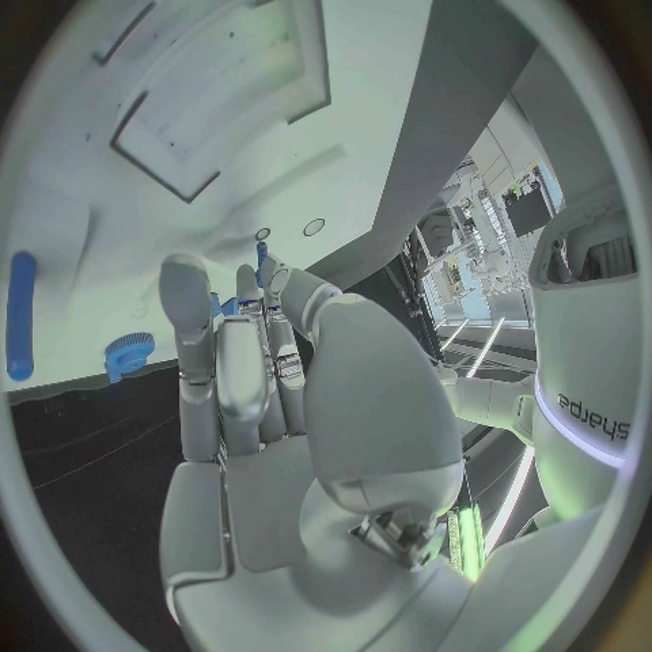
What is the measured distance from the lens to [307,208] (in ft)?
0.449

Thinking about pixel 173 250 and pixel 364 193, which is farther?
pixel 364 193

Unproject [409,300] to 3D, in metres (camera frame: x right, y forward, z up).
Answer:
(0.361, 0.685, 0.081)

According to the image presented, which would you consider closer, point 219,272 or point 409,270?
point 219,272

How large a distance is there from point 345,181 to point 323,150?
0.144 feet

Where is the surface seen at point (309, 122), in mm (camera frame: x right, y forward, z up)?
(-5, 71, 82)

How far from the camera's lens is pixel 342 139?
0.090 metres

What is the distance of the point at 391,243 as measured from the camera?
0.414 m

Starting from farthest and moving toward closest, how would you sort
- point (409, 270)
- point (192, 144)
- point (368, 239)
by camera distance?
point (409, 270) > point (368, 239) > point (192, 144)

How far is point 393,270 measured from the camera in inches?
28.25

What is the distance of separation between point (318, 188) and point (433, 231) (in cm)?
199.9

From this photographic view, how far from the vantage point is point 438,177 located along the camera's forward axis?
0.189m

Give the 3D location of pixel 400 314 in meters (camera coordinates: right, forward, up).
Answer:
(0.327, 0.706, 0.038)

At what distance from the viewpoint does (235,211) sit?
10.0 centimetres

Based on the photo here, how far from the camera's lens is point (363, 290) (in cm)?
73.0

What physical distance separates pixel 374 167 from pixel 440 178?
156 millimetres

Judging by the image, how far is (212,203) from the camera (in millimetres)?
85

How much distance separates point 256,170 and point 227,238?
0.169 ft

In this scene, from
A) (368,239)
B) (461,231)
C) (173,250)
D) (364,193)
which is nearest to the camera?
(173,250)

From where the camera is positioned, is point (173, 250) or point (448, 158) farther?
point (448, 158)

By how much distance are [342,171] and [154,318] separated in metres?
0.205

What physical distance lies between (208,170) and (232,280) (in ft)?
0.429

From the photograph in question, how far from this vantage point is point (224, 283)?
0.554 feet
